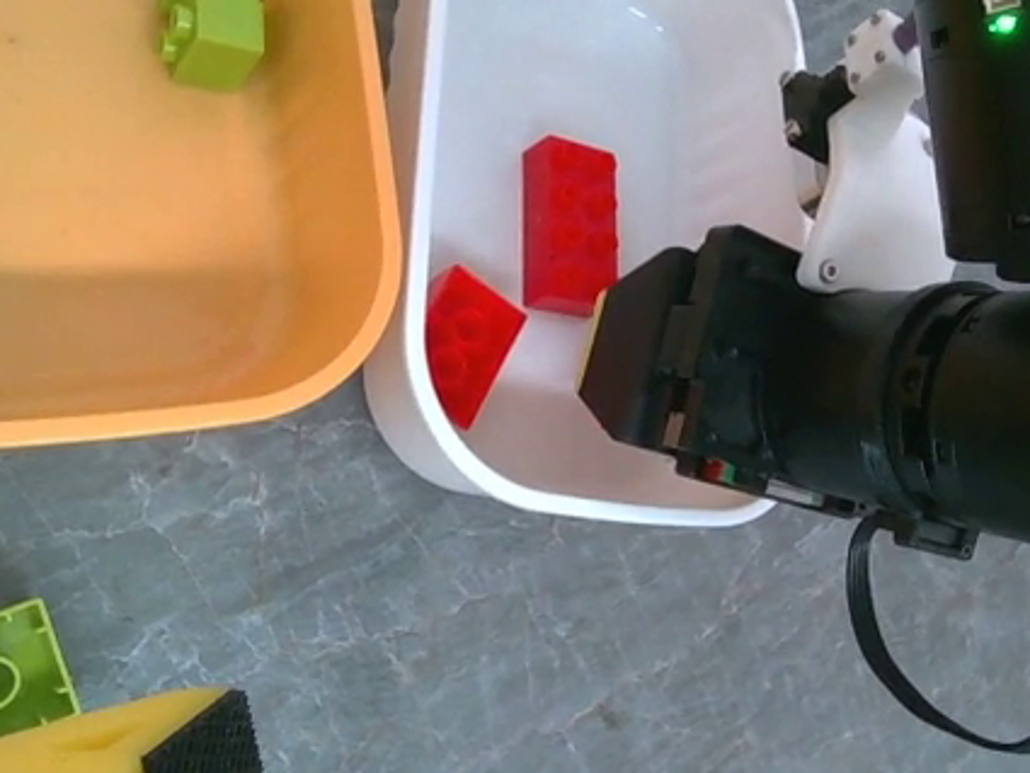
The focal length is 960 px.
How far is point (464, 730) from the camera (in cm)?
32.2
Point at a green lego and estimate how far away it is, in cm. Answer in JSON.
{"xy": [212, 13], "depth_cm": 27.6}
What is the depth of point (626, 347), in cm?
27.9
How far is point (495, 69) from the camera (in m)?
0.372
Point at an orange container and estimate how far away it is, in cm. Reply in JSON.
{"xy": [374, 214], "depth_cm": 26.5}
